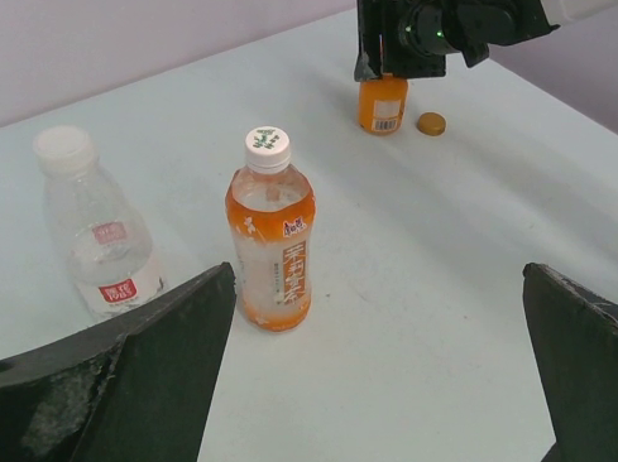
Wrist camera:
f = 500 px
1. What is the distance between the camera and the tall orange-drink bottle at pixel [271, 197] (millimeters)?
348 mm
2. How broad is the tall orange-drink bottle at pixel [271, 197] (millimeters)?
59 mm
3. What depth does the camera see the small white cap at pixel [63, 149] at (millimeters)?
304 mm
